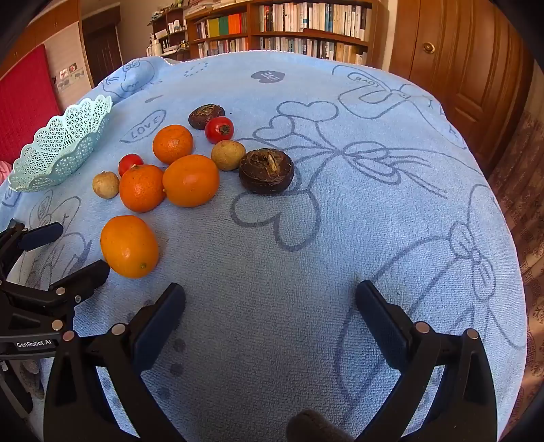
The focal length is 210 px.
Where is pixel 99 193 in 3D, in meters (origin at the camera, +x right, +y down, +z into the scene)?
(-0.156, -0.028, 0.142)

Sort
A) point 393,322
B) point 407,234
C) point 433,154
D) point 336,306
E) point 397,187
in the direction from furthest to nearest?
point 433,154
point 397,187
point 407,234
point 336,306
point 393,322

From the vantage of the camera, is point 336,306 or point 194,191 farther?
point 194,191

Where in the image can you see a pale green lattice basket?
(60,146)

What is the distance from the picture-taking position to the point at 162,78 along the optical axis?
0.383 metres

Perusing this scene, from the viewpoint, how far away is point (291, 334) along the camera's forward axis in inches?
3.77

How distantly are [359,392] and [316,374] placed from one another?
27mm

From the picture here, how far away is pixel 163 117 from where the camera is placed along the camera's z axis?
9.45 inches

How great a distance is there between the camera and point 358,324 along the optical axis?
9.7 cm

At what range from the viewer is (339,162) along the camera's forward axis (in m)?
0.170

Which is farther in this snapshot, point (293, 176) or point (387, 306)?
point (293, 176)

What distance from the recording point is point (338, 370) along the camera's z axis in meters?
0.083

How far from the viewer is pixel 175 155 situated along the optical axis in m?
0.166

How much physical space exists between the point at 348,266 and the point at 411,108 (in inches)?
11.85

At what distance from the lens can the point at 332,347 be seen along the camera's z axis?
9.0 cm

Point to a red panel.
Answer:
(24, 111)

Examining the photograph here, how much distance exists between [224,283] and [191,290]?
20 millimetres

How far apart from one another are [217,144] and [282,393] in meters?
0.172

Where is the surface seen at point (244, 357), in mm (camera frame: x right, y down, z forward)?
(-13, 67, 89)
